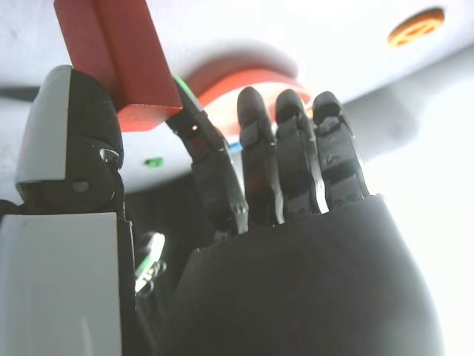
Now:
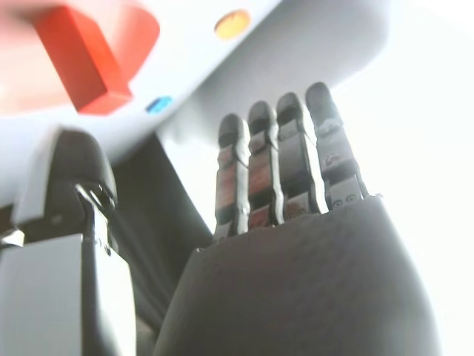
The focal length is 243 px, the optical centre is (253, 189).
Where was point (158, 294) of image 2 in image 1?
[155, 320]
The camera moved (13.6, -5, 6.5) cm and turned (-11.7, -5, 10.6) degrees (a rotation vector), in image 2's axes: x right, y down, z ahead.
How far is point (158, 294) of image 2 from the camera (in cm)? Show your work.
Same point in image 1: (155, 320)
Lens distortion: small
Without the rotation = (155, 320) rotated by (11.7, 5, -10.6) degrees = (204, 271)
Disparity in x = 204 − 158 = 46 px
Pixels from centre = 204 − 253 = -49 px
Depth = (focal length × move right − pixels from centre × move ahead) ÷ disparity = (243 × 13.6 − (-49) × 6.5) ÷ 46 = (3304.8 − (-318.5)) ÷ 46 = 3623.3 ÷ 46 = 78.8 cm
